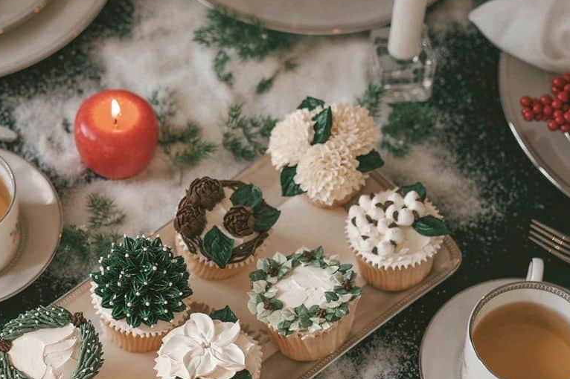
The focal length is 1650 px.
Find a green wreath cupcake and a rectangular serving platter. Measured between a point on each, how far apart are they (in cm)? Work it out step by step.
Green wreath cupcake: at (140, 293), depth ≈ 113.5 cm
Rectangular serving platter: at (143, 378), depth ≈ 118.3 cm
Difference in the image plane ≈ 6.0 cm
Depth difference = 118.3 - 113.5 = 4.8 cm
Straight-line distance = √(difference in the image plane² + depth difference²) = √(6.0² + 4.8²) = 7.7 cm
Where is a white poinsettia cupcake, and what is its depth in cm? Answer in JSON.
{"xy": [210, 368], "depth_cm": 111.9}
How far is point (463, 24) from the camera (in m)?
1.359
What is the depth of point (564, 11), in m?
1.284
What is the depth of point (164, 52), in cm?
135.9
